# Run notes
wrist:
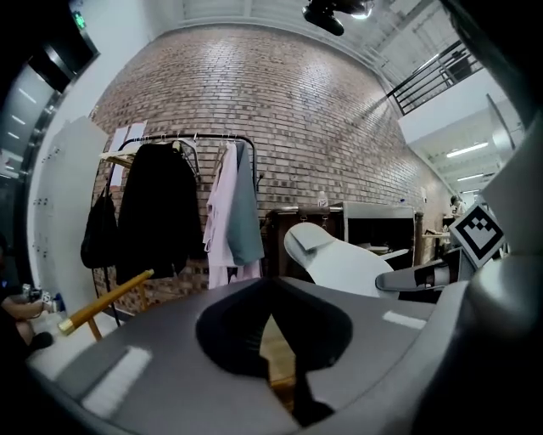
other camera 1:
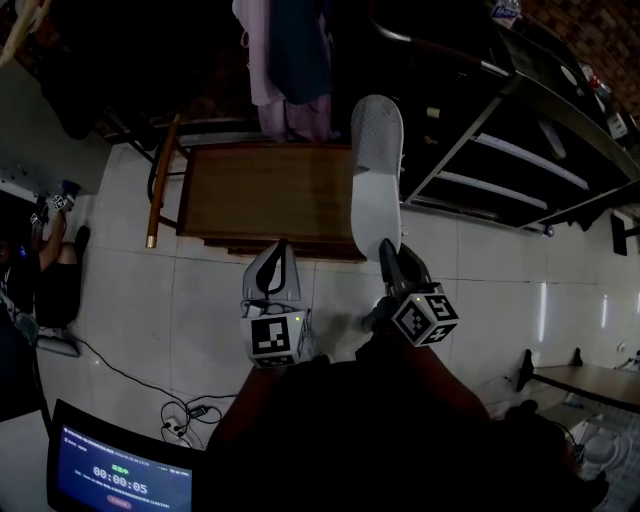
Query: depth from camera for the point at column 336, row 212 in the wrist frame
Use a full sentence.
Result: The estimated depth of the point at column 336, row 212 in the wrist frame from the camera is 57.0 cm.
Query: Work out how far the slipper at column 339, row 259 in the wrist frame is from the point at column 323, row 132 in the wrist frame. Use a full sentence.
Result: Between the slipper at column 339, row 259 in the wrist frame and the point at column 323, row 132 in the wrist frame, the distance is 138.7 cm.
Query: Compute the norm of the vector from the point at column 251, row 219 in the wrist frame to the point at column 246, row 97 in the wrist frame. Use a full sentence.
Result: The estimated distance from the point at column 246, row 97 in the wrist frame to the point at column 251, row 219 in the wrist frame is 129.2 cm.
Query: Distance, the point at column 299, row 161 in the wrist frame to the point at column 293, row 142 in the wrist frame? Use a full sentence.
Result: A string stretched from the point at column 299, row 161 in the wrist frame to the point at column 293, row 142 in the wrist frame would measure 19.7 cm.
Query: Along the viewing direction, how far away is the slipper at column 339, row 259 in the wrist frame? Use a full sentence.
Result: Seen from the camera, the slipper at column 339, row 259 in the wrist frame lies at a depth of 21.6 cm.
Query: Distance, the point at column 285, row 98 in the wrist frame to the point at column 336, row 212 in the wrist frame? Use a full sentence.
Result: The estimated distance from the point at column 336, row 212 in the wrist frame to the point at column 285, row 98 in the wrist frame is 133.0 cm.
